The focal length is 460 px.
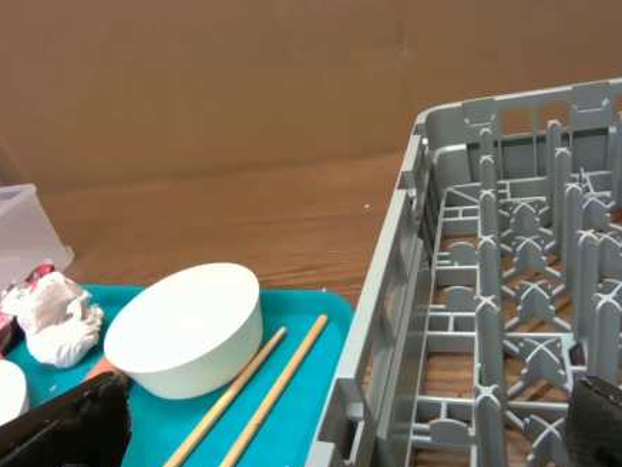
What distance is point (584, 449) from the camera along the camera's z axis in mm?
86

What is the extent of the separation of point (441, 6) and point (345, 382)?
476 millimetres

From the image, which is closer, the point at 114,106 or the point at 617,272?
the point at 617,272

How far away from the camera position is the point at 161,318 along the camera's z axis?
1.252 feet

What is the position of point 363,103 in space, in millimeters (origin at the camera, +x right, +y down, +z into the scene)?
(71, -174, 612)

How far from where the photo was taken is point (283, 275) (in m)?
0.457

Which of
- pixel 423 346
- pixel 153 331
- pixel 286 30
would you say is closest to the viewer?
pixel 423 346

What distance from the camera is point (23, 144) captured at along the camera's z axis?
0.876 metres

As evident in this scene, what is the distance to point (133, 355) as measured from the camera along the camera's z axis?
1.114 ft

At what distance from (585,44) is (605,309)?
0.420m

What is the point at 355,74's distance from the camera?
0.593 metres

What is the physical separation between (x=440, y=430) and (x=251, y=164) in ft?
1.814

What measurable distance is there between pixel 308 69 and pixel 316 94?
0.116 ft

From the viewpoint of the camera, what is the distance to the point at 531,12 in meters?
0.488

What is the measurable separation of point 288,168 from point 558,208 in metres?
0.426

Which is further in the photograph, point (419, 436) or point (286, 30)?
point (286, 30)

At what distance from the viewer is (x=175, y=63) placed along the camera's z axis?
26.48 inches

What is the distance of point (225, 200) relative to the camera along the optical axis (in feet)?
2.158

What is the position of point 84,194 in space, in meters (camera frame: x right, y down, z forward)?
(-0.401, -0.070, 0.850)

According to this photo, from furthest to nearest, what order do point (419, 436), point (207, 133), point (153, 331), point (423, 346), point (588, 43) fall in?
point (207, 133)
point (588, 43)
point (153, 331)
point (423, 346)
point (419, 436)

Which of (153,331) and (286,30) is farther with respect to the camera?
(286,30)

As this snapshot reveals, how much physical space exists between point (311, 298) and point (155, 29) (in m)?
0.478

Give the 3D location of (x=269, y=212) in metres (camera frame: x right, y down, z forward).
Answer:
(-0.051, -0.026, 0.585)
